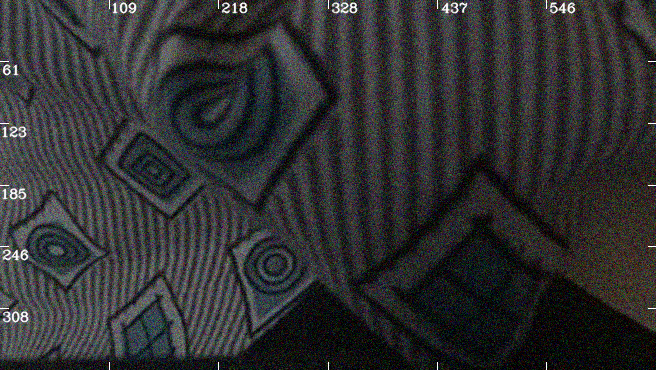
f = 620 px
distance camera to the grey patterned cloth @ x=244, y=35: 6.8 cm.
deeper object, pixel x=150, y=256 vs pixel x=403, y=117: Pixel x=150, y=256.
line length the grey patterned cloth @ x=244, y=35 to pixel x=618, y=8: 4.3 cm.
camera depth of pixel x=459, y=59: 6.4 cm.
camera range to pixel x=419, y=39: 6.4 cm.
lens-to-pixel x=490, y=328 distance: 6.9 cm.
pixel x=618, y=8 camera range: 6.6 cm.
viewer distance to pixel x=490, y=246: 6.6 cm.
